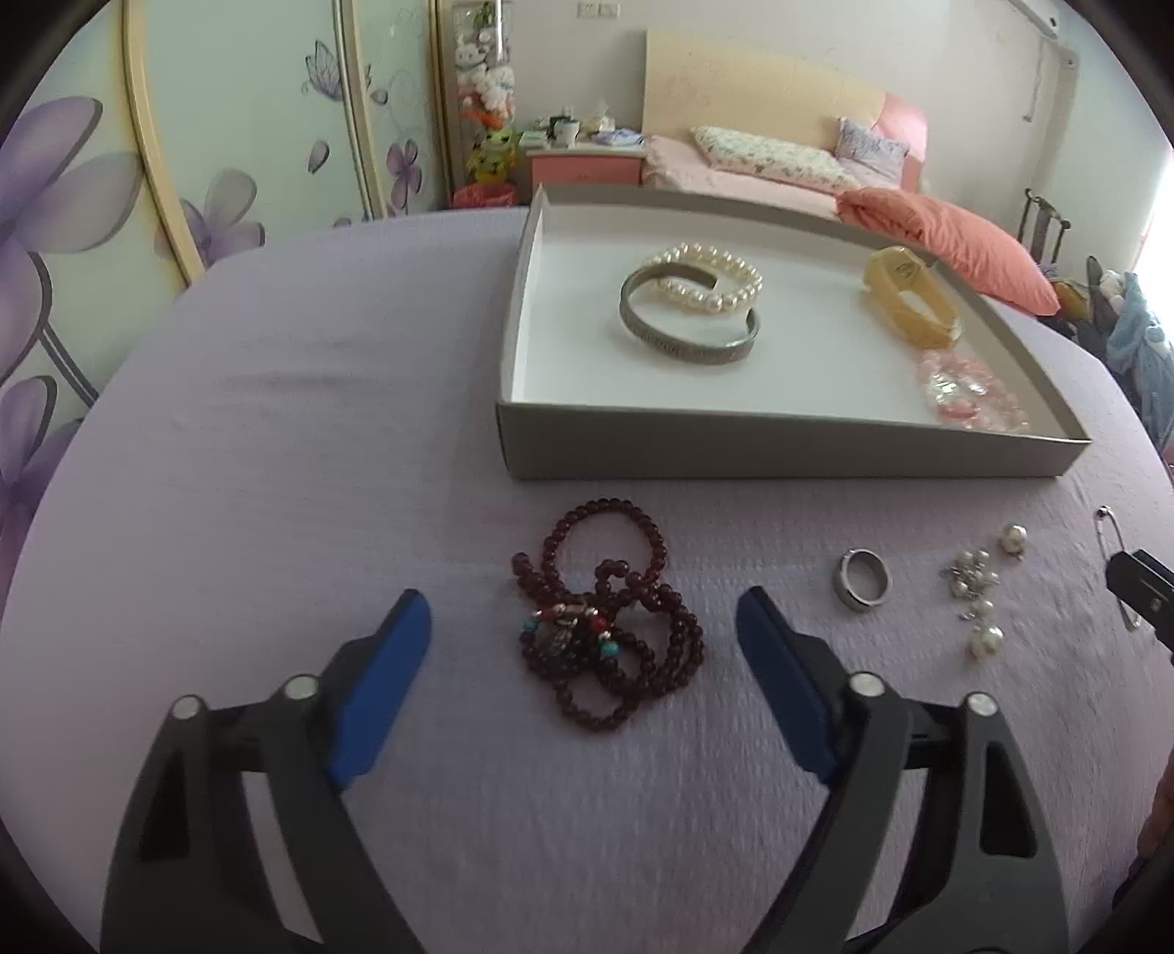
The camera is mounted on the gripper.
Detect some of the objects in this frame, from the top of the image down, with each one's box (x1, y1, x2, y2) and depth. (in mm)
floral pillow: [834, 117, 909, 187], 1340 mm
floral pillow: [691, 126, 861, 194], 1282 mm
pink nightstand: [524, 144, 646, 194], 1462 mm
white pearl bracelet: [645, 243, 763, 314], 221 mm
yellow bracelet: [864, 246, 962, 350], 228 mm
silver ring: [619, 263, 759, 365], 182 mm
dark red bead bracelet: [511, 498, 704, 731], 111 mm
silver ring: [833, 548, 892, 613], 129 mm

